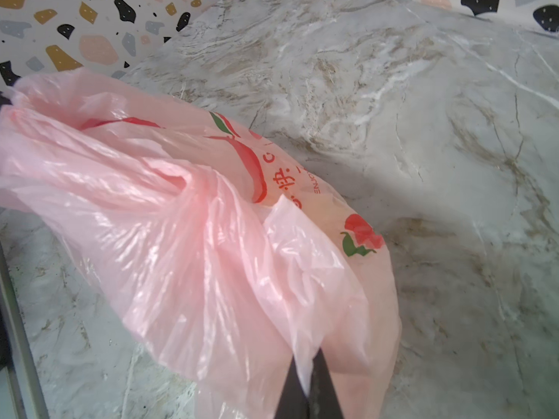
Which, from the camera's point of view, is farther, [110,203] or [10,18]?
[10,18]

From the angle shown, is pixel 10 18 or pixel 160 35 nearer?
pixel 10 18

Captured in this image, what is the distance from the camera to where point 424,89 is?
0.32 meters

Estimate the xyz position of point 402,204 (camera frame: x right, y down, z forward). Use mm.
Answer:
(135, -5, 265)

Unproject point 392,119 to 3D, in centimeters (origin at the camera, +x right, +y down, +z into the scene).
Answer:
(14.6, -10.7, 31.6)

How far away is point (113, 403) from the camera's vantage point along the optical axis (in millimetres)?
269

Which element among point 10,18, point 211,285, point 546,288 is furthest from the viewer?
point 10,18

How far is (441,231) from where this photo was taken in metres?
0.24

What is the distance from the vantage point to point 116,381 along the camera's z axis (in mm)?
278

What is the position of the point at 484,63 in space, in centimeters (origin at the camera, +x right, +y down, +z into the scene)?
(27.1, -18.0, 31.2)

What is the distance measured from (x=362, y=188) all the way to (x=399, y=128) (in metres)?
0.09

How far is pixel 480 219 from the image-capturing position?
23.3 cm

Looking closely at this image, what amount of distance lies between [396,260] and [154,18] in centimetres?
68.2

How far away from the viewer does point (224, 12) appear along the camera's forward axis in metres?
0.56

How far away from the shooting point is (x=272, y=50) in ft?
1.48

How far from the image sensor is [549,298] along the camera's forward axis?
190mm

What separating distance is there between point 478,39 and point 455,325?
0.36m

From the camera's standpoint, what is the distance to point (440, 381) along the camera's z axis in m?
0.19

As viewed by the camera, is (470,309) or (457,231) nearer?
(470,309)

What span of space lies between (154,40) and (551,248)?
0.77 meters

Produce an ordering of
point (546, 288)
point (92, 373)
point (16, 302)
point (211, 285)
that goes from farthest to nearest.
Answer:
point (16, 302)
point (92, 373)
point (546, 288)
point (211, 285)

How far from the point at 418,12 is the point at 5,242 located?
71.4 centimetres

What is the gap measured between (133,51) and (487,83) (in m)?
0.68
